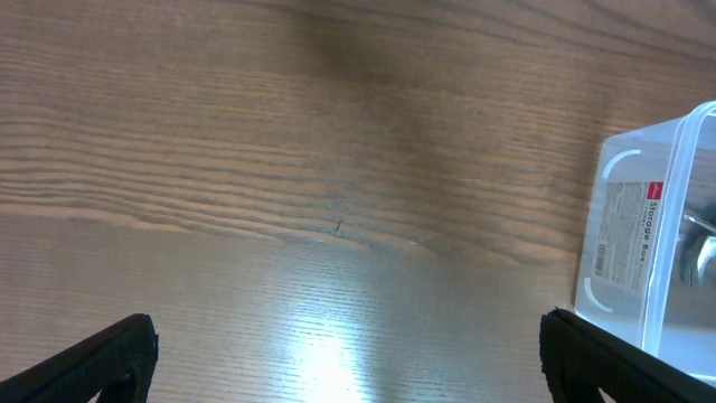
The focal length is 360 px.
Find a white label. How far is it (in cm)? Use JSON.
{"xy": [632, 203], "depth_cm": 26.6}
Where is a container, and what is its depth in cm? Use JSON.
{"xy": [642, 300], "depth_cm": 23.9}
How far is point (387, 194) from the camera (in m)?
0.317
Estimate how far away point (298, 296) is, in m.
0.318
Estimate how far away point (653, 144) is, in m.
0.259
